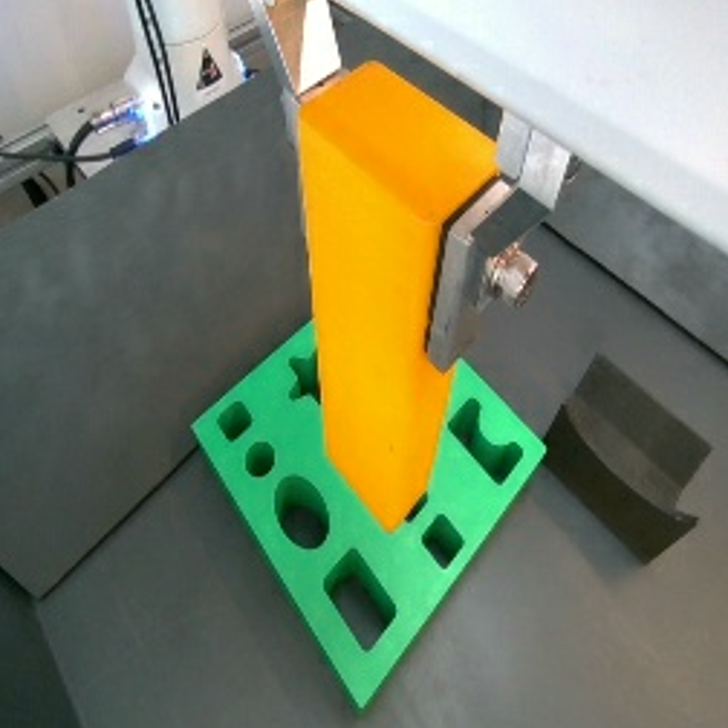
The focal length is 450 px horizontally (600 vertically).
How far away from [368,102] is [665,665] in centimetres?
42.7

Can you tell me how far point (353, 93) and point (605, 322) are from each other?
19.86 inches

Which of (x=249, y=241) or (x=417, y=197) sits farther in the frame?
(x=249, y=241)

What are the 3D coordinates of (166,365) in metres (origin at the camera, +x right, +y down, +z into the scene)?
(-0.185, 0.001, 0.419)

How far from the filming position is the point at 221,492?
434 millimetres

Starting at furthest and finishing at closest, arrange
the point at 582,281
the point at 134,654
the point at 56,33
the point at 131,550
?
the point at 56,33 → the point at 582,281 → the point at 131,550 → the point at 134,654

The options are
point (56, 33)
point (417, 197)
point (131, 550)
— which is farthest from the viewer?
point (56, 33)

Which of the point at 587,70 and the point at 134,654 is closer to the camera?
the point at 587,70

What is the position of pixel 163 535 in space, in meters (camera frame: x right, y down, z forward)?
(-0.186, 0.120, 0.413)

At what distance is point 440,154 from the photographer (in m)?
0.125

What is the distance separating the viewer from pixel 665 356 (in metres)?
0.525

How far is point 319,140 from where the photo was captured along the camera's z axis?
13.1cm

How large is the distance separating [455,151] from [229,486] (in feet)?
1.044

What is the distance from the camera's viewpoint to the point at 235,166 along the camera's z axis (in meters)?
0.421

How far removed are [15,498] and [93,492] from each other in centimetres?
5.7

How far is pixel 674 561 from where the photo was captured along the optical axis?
0.418 m

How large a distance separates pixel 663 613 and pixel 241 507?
0.373 metres

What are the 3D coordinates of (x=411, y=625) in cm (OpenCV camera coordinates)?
(3.6, 14.7, 33.9)

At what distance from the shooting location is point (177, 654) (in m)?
0.369

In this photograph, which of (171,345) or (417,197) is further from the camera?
(171,345)

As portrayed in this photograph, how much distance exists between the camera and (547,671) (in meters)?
0.373

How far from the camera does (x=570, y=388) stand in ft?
1.647

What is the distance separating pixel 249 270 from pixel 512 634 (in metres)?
0.355
